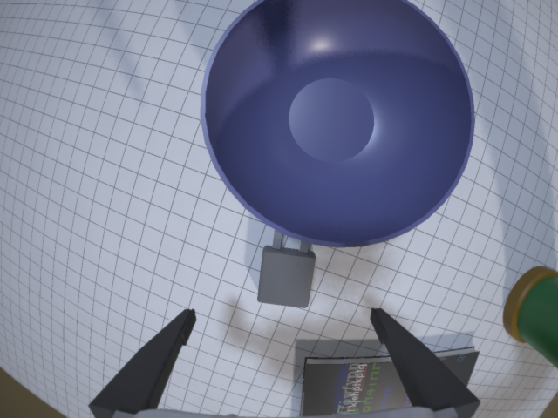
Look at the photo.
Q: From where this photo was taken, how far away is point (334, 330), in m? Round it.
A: Depth: 0.26 metres.
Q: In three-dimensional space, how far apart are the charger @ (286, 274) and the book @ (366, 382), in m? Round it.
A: Around 0.14 metres.
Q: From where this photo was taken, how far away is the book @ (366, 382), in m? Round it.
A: 0.25 metres or so.
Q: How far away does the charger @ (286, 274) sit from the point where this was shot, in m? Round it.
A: The depth is 0.24 metres.
